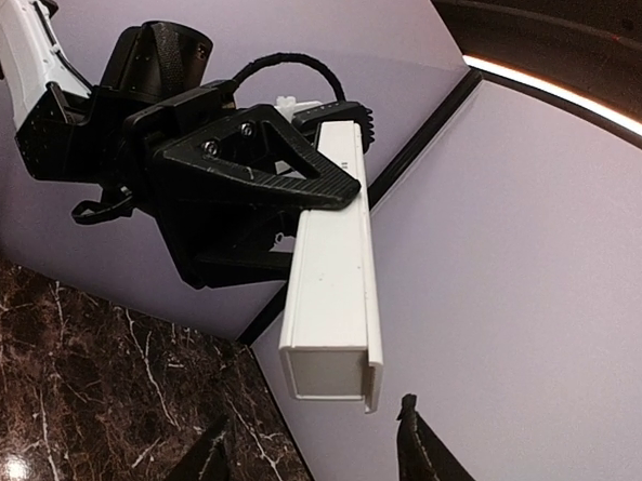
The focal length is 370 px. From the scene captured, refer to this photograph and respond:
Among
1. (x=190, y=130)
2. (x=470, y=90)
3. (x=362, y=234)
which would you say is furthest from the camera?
(x=470, y=90)

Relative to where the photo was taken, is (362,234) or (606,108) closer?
(362,234)

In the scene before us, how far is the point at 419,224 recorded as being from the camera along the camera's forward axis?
2.636 ft

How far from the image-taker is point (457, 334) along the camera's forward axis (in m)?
0.647

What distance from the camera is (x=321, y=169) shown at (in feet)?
0.459

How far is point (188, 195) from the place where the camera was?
5.60 inches

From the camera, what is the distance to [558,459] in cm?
43.5

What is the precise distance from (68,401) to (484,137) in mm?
955

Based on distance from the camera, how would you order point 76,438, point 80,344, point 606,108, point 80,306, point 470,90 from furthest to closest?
1. point 606,108
2. point 470,90
3. point 80,306
4. point 80,344
5. point 76,438

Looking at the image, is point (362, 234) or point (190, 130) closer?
point (362, 234)

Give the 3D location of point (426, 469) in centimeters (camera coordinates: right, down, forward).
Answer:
(2.2, 4.7, 6.4)

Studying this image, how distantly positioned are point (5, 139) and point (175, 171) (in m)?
0.593

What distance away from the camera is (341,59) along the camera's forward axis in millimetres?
685

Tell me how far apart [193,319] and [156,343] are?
18.6 cm

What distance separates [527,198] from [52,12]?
32.38 inches

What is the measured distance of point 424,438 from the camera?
2.94 inches

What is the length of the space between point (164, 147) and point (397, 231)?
0.733 meters

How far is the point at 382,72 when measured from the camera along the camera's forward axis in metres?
0.745

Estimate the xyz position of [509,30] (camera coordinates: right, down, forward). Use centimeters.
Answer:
(137.9, -152.9, 217.2)

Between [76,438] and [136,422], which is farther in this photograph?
[136,422]

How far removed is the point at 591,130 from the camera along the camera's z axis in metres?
0.607

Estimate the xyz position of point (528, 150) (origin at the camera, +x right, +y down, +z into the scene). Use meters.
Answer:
(0.444, -0.191, 0.692)

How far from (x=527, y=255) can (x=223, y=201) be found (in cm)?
64.1
